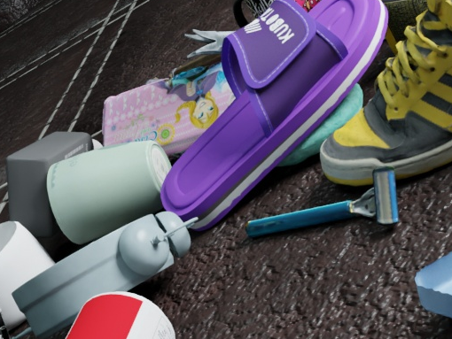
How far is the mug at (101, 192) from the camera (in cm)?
80.5
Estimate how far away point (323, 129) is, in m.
0.709
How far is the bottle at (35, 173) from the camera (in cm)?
88.3
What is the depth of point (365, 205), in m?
0.596
